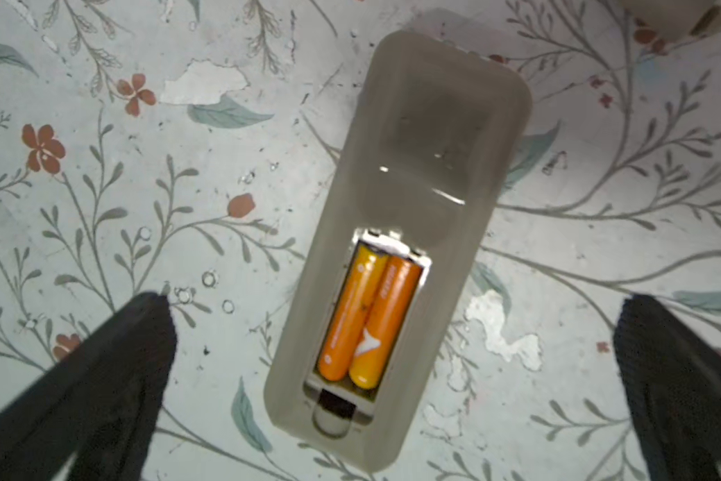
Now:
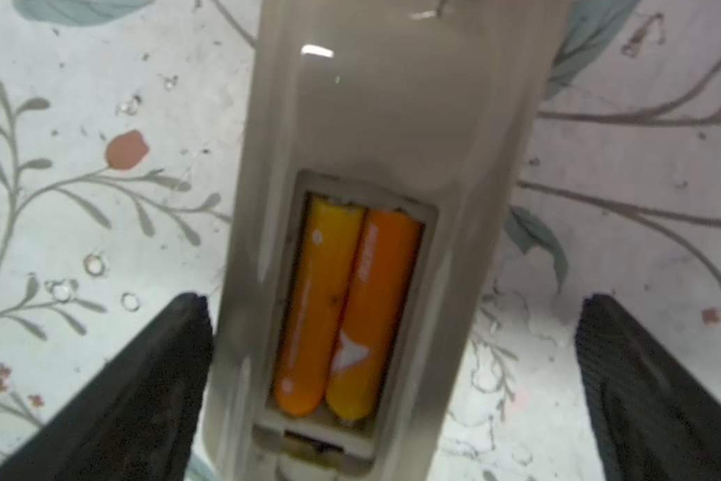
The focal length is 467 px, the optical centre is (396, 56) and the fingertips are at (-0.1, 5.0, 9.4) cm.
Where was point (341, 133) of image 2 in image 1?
[381, 210]
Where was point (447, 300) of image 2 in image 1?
[430, 314]
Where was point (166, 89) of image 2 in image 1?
[270, 169]
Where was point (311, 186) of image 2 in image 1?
[362, 238]
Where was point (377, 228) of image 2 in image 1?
[395, 267]
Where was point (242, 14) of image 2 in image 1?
[322, 130]
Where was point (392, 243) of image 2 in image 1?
[402, 277]
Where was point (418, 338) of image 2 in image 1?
[411, 337]
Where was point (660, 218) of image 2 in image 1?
[568, 278]
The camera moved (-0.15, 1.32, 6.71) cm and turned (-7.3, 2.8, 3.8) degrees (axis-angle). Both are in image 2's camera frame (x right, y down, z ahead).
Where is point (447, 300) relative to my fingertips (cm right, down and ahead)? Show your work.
In image 1: (430, 314)
Lens distortion: small, but non-square pixels can throw off triangulation
Estimated depth ≈ 8.3 cm
Right of the camera ≈ 0.9 cm
Down from the camera ≈ 4.1 cm
Offset = (right, down, depth) − fingertips = (0.9, 4.1, 8.3) − (-0.1, 5.0, 9.4) = (1.0, -0.9, -1.1) cm
Between the fingers? maybe
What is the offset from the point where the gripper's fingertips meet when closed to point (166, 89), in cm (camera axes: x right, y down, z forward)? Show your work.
In image 1: (270, 169)
Lens distortion: small
With the camera's turn undone = (270, 169) rotated by (7.3, -2.8, -3.8) degrees = (254, 117)
Parallax in x = 254 − 166 = 88 px
Pixels from centre = 254 − 396 = -142 px
Depth = (focal length × move right − pixels from centre × move ahead) ÷ parallax = (467 × (-0.15) − (-142) × 6.71) ÷ 88 = (-70.05 − (-952.82)) ÷ 88 = 882.77 ÷ 88 = 10.0 cm
Right of the camera = (x − centre x) × depth ÷ focal length = (166 − 396) × 10.0 ÷ 467 = -4.9 cm
Down from the camera = (y − centre y) × depth ÷ focal length = (89 − 56) × 10.0 ÷ 467 = 0.7 cm
Offset = (right, down, depth) − fingertips = (-4.9, 0.7, 10.0) − (-0.1, 5.0, 9.4) = (-4.8, -4.3, 0.6) cm
Between the fingers? no
